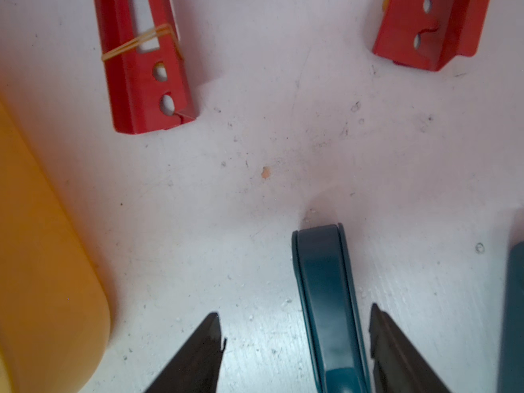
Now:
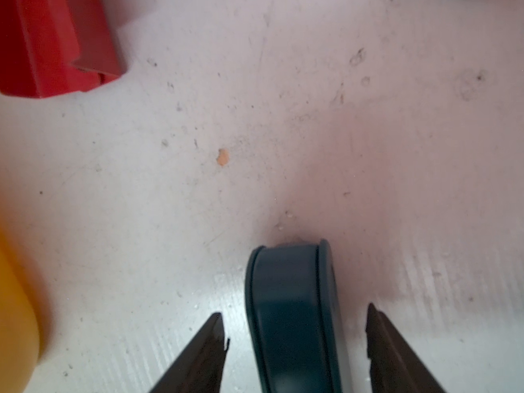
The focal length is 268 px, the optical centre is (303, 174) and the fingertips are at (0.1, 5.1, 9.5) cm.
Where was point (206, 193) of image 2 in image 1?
[253, 198]
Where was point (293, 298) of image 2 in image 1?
[326, 255]
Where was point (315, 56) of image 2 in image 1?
[329, 106]
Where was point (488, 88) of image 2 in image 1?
[435, 124]
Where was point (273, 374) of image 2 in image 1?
[314, 310]
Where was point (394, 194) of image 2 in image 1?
[383, 193]
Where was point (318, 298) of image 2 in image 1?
[342, 256]
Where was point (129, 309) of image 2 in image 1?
[187, 294]
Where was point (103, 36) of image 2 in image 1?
[186, 92]
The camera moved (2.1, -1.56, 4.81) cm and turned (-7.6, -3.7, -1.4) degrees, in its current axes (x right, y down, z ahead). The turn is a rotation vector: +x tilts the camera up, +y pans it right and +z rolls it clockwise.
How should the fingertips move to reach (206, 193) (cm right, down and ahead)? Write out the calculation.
In image 1: (253, 198)
Lens distortion: small
With the camera's turn undone = (253, 198) rotated by (7.6, 3.7, 1.4) degrees = (271, 161)
Parallax in x = 271 - 206 = 65 px
Pixels from centre = 271 - 303 = -32 px
Depth = (focal length * move right - pixels from centre * move ahead) / parallax = (268 * 2.1 - (-32) * 4.81) / 65 = (562.8 - (-153.92)) / 65 = 716.72 / 65 = 11.0 cm
Right of the camera = (x - centre x) * depth / focal length = (206 - 303) * 11.0 / 268 = -4.0 cm
Down from the camera = (y - centre y) * depth / focal length = (193 - 174) * 11.0 / 268 = 0.8 cm
From the fingertips = (right, down, depth) - fingertips = (-4.0, 0.8, 11.0) - (0.1, 5.1, 9.5) = (-4.1, -4.3, 1.5) cm
Would closing now pinch that exact spot? no
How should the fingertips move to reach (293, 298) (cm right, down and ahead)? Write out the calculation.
In image 1: (326, 255)
Lens distortion: small
With the camera's turn undone = (326, 255) rotated by (7.6, 3.7, 1.4) degrees = (341, 219)
Parallax in y = 219 - 298 = -79 px
Pixels from centre = 219 - 174 = 45 px
Depth = (focal length * move down - pixels from centre * move ahead) / parallax = (268 * (-1.56) - 45 * 4.81) / (-79) = (-418.08 - 216.45) / (-79) = -634.53 / (-79) = 8.0 cm
Right of the camera ≈ -0.3 cm
Down from the camera ≈ 3.5 cm
From the fingertips = (right, down, depth) - fingertips = (-0.3, 3.5, 8.0) - (0.1, 5.1, 9.5) = (-0.4, -1.6, -1.5) cm
Would closing now pinch that exact spot? no
